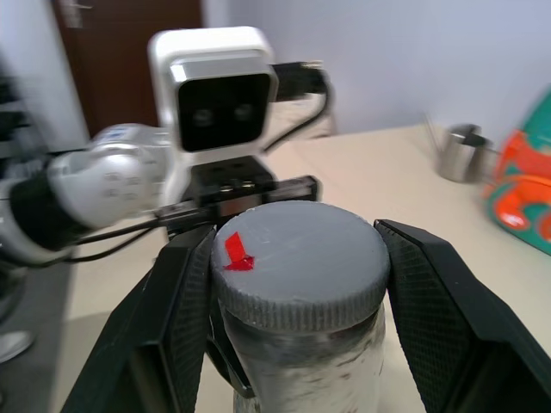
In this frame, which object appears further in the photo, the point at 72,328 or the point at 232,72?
the point at 72,328

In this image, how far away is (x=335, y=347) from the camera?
0.084 m

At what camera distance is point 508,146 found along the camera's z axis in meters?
0.485

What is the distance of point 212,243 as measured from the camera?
96 mm

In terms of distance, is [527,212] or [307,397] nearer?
[307,397]

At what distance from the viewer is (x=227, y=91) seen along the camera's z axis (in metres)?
0.137

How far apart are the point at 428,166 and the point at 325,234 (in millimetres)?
627

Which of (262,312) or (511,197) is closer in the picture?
(262,312)

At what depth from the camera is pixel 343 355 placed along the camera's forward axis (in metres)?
0.086

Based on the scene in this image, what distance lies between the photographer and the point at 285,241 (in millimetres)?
97

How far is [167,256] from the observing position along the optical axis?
0.256ft

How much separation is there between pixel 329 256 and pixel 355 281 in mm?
11

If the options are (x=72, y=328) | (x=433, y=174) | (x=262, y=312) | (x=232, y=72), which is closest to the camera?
(x=262, y=312)

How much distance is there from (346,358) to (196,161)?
0.115 metres

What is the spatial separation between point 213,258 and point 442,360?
0.058 meters

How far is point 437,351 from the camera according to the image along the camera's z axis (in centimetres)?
6.6

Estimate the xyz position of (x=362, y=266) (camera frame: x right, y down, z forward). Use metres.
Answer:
(0.023, 0.015, 0.086)

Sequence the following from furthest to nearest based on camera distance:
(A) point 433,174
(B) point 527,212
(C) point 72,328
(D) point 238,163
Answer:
(A) point 433,174
(B) point 527,212
(C) point 72,328
(D) point 238,163

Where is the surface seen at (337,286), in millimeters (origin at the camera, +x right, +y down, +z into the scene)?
(15, 19, 80)

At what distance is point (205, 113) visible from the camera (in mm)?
142

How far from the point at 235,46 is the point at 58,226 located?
18.3 cm

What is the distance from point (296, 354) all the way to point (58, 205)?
0.676 feet

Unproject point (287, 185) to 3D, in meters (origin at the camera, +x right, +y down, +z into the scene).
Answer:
(0.007, -0.011, 0.167)
